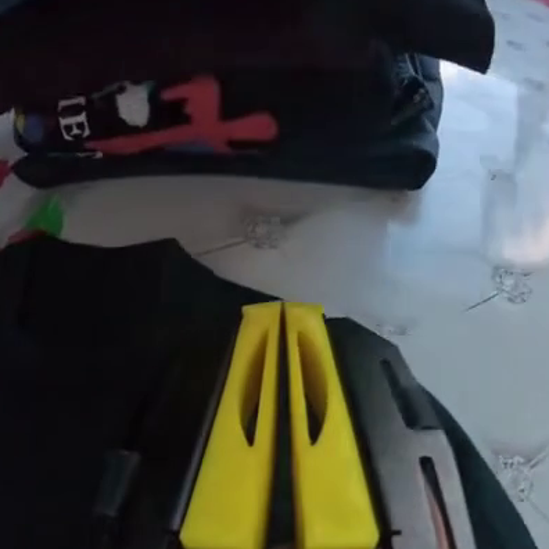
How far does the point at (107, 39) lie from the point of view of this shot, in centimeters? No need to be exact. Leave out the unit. 25
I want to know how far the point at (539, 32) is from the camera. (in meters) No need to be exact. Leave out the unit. 0.66
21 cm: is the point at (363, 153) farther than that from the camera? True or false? True.
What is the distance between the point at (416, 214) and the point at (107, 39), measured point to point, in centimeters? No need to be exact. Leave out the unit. 31
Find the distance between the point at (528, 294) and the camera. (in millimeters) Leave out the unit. 318
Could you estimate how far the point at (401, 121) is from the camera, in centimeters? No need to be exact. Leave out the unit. 34
